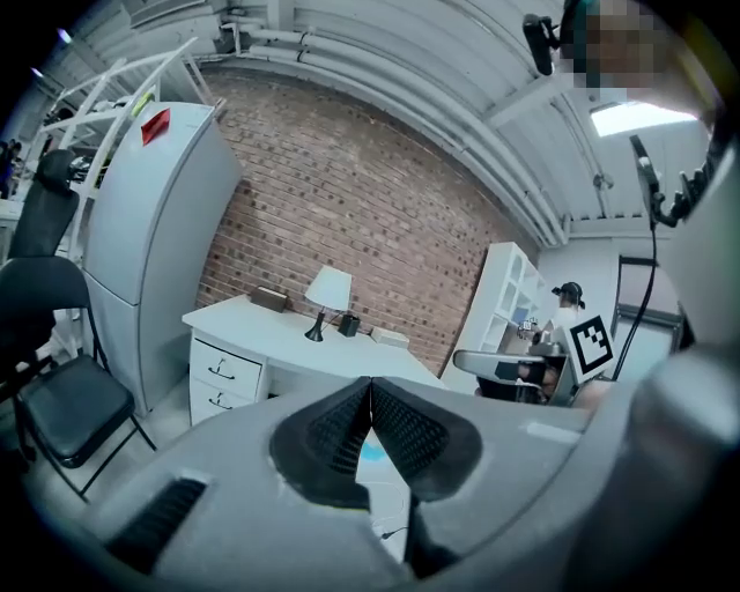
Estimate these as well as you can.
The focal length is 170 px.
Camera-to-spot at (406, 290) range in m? 1.35
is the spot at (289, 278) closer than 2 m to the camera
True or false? True
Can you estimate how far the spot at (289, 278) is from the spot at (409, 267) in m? 0.88
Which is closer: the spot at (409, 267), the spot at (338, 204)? spot at (338, 204)
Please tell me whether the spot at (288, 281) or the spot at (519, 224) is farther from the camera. spot at (519, 224)
